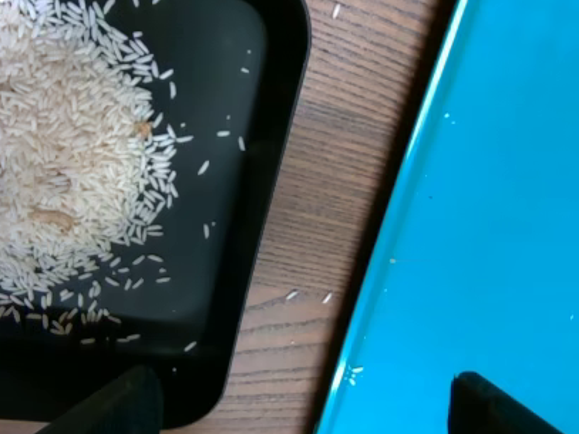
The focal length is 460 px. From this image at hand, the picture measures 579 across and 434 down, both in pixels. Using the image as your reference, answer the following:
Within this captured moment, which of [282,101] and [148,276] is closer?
[282,101]

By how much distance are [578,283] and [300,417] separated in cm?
17.3

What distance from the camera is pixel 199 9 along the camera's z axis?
180mm

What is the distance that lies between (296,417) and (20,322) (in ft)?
0.49

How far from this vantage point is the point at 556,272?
246mm

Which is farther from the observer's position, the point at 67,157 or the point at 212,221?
the point at 212,221

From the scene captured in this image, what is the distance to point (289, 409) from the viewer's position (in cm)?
25.5

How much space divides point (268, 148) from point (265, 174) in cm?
1.0

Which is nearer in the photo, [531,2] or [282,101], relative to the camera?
[282,101]

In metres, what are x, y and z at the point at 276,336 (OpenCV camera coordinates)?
(-0.006, 0.062, 0.237)

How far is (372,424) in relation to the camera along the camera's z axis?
10.35 inches

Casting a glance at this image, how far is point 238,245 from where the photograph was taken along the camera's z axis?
0.20m

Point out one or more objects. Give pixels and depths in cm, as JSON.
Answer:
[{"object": "teal tray", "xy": [564, 225], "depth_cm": 23.6}]

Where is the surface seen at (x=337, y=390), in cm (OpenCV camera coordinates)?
(2.6, 9.4, 24.8)

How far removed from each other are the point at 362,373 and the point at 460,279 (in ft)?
0.24

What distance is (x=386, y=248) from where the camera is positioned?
0.23 meters

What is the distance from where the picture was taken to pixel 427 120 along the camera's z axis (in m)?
0.21

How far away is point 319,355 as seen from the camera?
0.807ft
